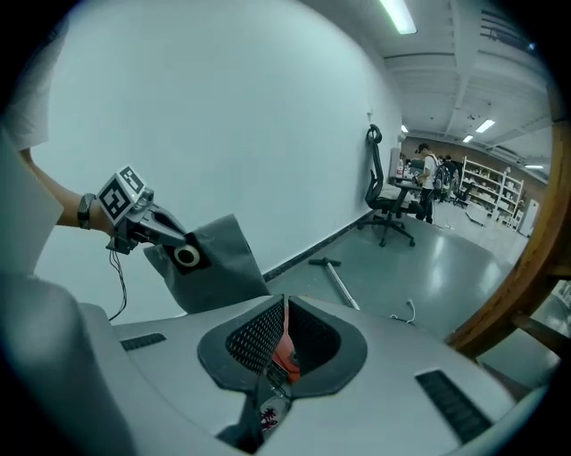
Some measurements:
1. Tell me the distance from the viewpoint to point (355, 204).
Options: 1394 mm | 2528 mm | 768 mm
1394 mm
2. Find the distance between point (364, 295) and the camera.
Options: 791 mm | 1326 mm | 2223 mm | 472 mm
791 mm
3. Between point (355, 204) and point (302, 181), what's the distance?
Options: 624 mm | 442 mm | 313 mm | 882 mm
882 mm
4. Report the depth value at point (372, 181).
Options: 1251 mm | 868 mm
1251 mm
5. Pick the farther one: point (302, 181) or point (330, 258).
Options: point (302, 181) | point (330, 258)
point (330, 258)
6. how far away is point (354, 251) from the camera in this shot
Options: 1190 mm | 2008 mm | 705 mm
1190 mm
